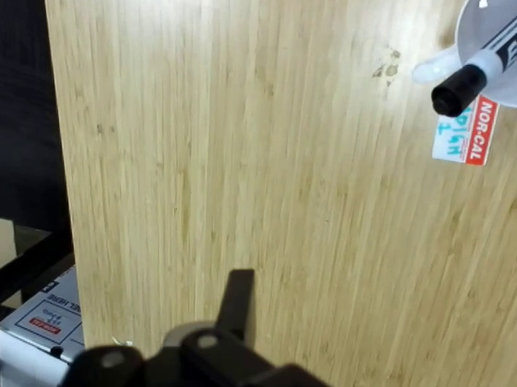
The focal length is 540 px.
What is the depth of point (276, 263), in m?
0.48
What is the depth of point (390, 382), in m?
0.50
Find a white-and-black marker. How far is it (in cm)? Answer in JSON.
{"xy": [512, 41], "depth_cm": 26.3}
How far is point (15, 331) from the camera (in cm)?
80.1
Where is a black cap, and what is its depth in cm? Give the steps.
Location: (461, 88)
Opposite edges: (436, 112), (479, 68)
Size in pixels = sqrt((479 - 436)^2 + (112 - 68)^2) = 62 px
Real size ≈ 2.9 cm
Depth = focal length * real size / size in pixels = 540 * 2.9 / 62 = 25.3 cm
